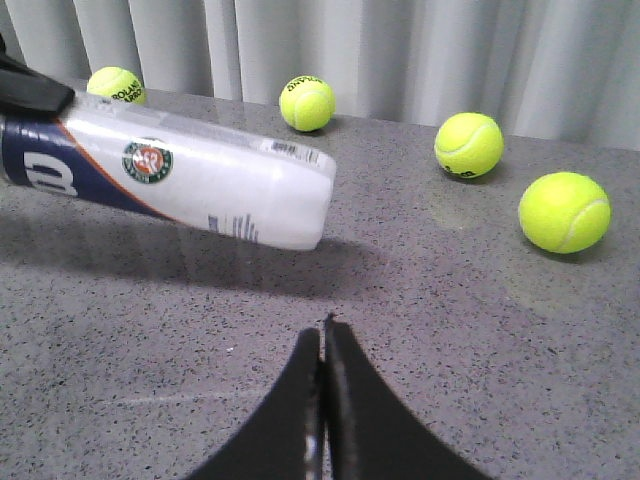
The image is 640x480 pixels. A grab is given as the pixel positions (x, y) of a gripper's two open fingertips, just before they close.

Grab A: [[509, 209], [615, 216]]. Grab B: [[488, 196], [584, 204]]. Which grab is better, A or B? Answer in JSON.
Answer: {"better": "A", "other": "slips"}

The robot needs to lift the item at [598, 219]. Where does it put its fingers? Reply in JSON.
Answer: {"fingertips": [[513, 210], [616, 222]]}

